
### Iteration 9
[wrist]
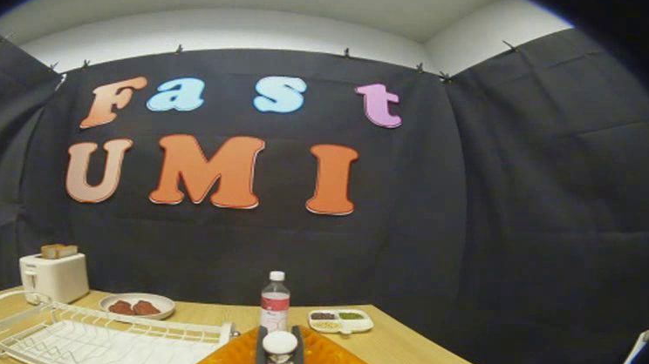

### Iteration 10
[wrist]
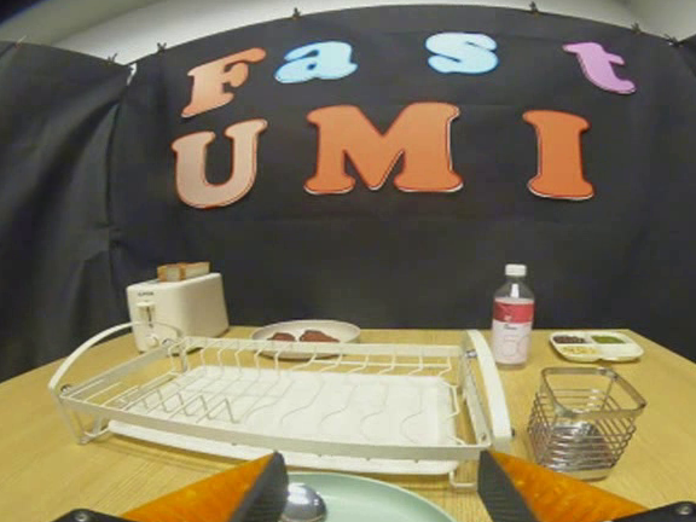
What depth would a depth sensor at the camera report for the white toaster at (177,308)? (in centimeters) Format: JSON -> {"estimate_cm": 63.8}
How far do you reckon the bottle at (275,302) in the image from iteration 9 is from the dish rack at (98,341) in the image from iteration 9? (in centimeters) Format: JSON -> {"estimate_cm": 37.3}
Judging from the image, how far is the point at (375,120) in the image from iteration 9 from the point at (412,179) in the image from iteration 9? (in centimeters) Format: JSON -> {"estimate_cm": 26.3}
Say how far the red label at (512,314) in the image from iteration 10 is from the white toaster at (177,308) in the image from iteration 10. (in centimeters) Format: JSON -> {"estimate_cm": 54.4}
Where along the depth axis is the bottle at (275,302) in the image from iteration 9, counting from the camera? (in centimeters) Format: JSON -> {"estimate_cm": 51.2}
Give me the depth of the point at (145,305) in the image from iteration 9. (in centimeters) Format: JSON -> {"estimate_cm": 57.4}
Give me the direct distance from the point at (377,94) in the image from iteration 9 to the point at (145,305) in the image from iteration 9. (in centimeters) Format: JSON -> {"estimate_cm": 109.1}
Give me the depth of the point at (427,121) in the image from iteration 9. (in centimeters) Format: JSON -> {"estimate_cm": 101.2}
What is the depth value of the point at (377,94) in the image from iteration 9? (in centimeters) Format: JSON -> {"estimate_cm": 101.3}
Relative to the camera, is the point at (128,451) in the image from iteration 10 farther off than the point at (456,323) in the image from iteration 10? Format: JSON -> {"estimate": false}
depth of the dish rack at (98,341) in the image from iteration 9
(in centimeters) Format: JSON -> {"estimate_cm": 31.5}
